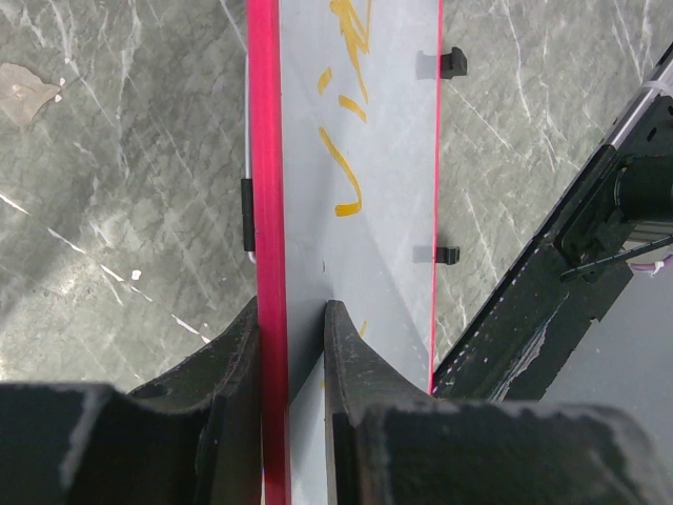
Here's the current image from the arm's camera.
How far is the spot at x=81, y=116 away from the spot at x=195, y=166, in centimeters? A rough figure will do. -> Roughly 8cm.
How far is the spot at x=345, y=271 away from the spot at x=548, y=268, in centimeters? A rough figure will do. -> Roughly 35cm.
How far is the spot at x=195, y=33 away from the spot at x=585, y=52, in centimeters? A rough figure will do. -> Roughly 36cm.
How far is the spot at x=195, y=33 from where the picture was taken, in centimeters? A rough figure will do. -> Maybe 30cm.
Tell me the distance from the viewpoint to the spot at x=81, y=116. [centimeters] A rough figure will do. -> Approximately 28cm.
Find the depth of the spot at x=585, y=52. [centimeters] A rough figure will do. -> Depth: 43cm.
